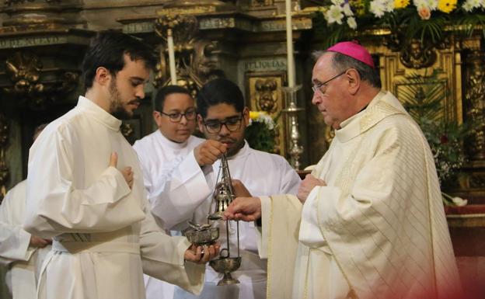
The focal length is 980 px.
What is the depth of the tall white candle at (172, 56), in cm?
606.6
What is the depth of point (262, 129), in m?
6.648
